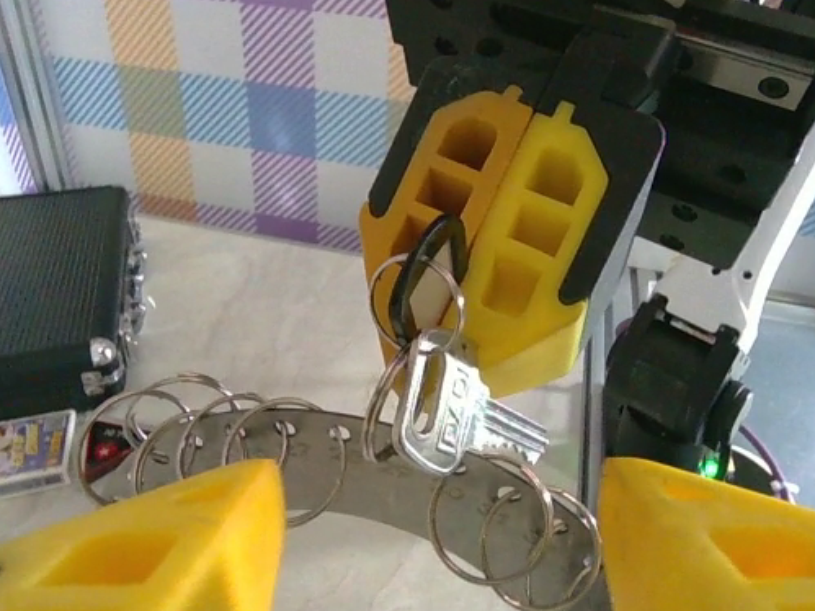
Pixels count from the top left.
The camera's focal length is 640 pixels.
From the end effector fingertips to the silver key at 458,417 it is 1.1 in.
